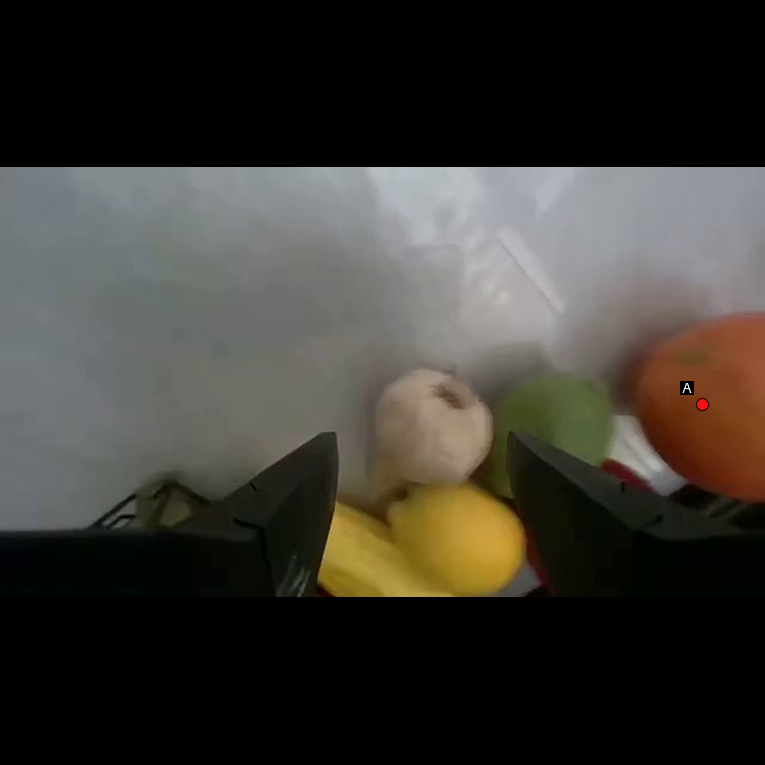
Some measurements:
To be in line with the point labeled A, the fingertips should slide 4.5 inches to the right.
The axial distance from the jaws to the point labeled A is 1.7 inches.
